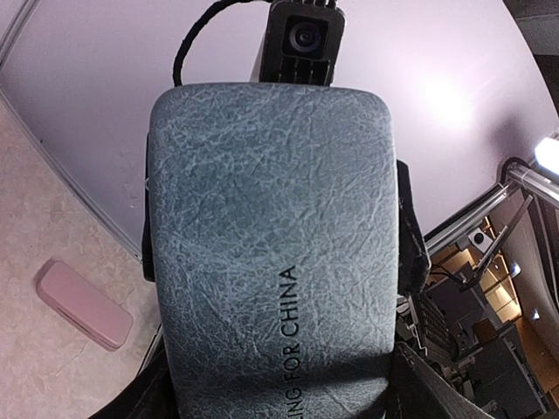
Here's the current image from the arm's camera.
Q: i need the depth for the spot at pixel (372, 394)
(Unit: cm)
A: 8.0
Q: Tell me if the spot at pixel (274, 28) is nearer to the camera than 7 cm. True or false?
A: false
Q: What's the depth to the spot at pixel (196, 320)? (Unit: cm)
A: 7.0
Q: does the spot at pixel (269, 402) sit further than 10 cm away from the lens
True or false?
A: false
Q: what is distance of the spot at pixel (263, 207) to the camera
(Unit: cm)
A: 7.3
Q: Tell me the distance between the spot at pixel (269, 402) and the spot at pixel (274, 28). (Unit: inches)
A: 5.6
